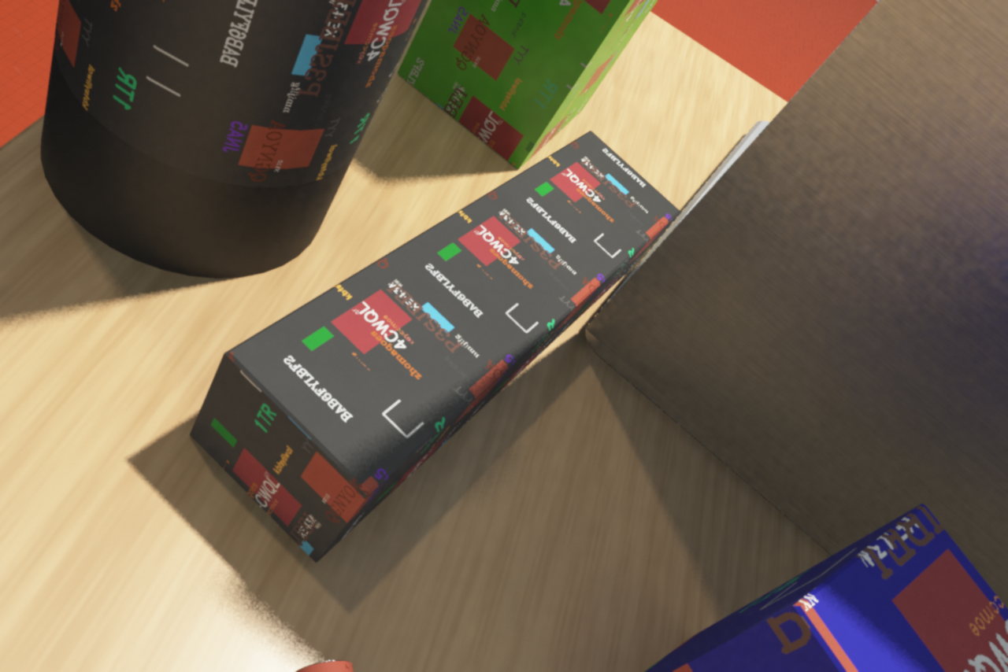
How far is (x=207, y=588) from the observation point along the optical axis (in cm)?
21.0

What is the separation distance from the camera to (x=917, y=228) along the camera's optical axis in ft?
0.691

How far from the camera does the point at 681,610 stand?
0.273 metres

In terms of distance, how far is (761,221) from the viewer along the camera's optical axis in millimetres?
238

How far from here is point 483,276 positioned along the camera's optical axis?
10.28 inches

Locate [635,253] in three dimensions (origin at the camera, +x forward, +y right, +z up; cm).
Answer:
(30.9, 4.6, 2.9)

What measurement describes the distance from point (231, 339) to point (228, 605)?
7.9 centimetres

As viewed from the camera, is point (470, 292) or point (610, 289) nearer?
point (470, 292)

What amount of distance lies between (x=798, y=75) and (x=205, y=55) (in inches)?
102.92

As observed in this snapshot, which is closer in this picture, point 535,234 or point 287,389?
point 287,389

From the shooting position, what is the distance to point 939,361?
0.764 ft

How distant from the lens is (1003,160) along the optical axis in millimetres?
188

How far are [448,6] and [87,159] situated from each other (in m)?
0.163

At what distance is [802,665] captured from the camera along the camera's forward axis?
0.554 ft

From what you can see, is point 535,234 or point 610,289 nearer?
point 535,234

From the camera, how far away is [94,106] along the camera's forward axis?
22.4 cm

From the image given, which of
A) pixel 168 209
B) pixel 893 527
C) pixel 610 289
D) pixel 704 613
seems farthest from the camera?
pixel 610 289

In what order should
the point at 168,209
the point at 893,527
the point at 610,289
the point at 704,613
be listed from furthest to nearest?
the point at 610,289 > the point at 704,613 > the point at 168,209 > the point at 893,527

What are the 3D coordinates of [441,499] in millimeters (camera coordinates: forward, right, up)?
(256, -18, -48)

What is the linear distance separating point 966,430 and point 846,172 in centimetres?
8.5

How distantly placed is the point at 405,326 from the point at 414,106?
16.0 centimetres

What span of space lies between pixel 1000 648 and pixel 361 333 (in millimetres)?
162

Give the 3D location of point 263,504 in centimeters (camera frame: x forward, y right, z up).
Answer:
(22.6, -6.2, -4.3)
